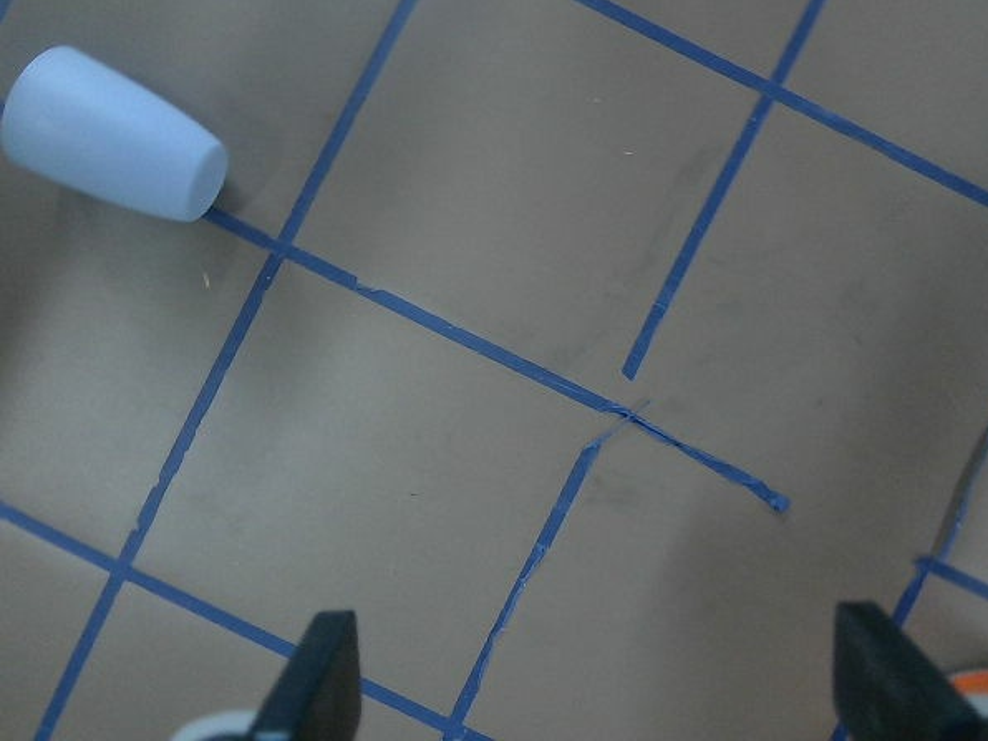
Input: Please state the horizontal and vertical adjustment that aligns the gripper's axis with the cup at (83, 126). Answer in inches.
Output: 10.7 in left, 6.0 in up
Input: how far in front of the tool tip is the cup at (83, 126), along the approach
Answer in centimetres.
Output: 29.0 cm
